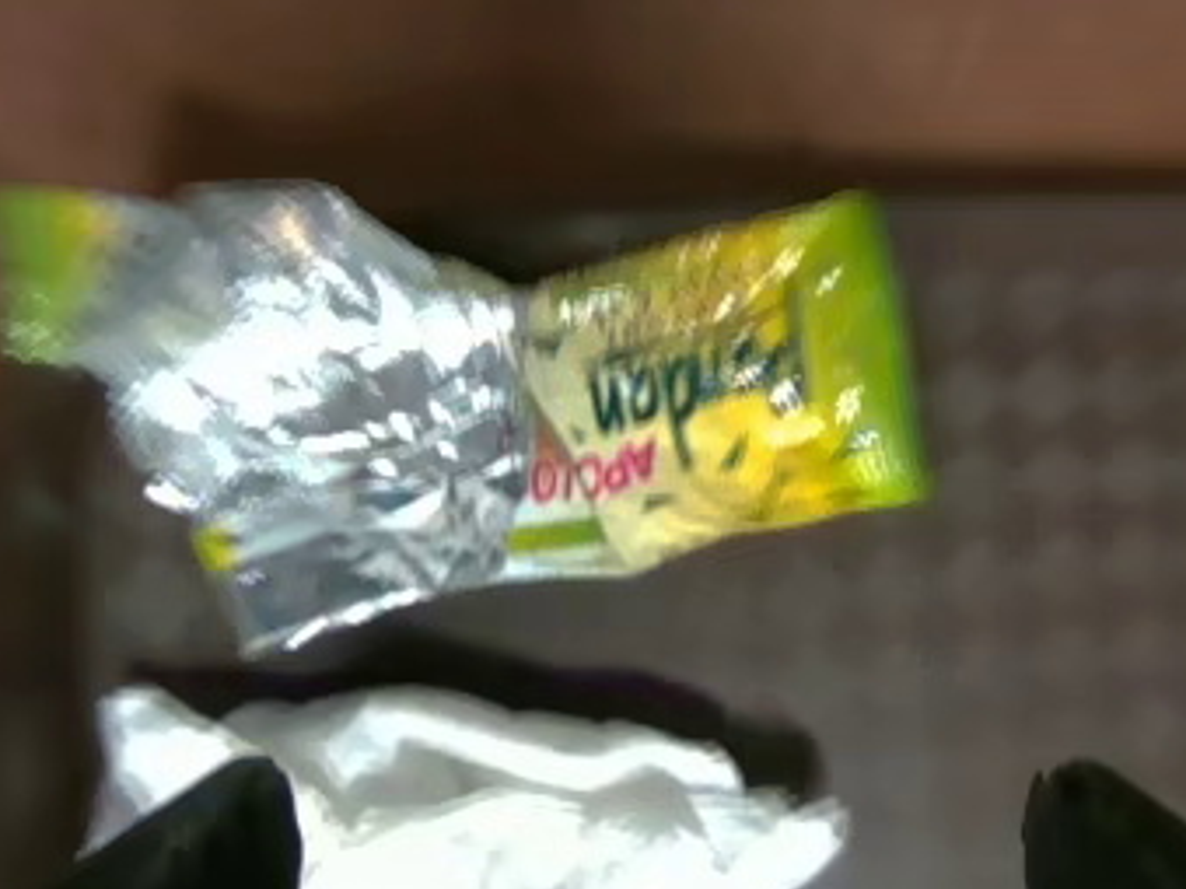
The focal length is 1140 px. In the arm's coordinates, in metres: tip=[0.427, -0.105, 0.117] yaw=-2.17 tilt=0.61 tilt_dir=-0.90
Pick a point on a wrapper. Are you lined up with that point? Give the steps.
Wrapper: at (495, 400)
Spot straight below the gripper: (540, 676)
Offset right in the image ≈ -0.010 m
Offset up in the image ≈ 0.048 m
Image right, in the arm's axes = (cos(yaw), sin(yaw)) = (cos(-2.17), sin(-2.17)) = (-0.564, -0.826)
Image up, in the arm's axes = (-sin(yaw), cos(yaw)) = (0.826, -0.564)
Move = offset right · image right + offset up · image up = -0.010 · (-0.564, -0.826) + 0.048 · (0.826, -0.564) = (0.045, -0.019) m
New position = tip + move = (0.427, -0.105) + (0.045, -0.019) = (0.472, -0.124) m
Length of the move = √(0.045² + (-0.019)²) = 0.049 m
Lined up (within 0.02 m)? 0.049 ≥ 0.02, so no
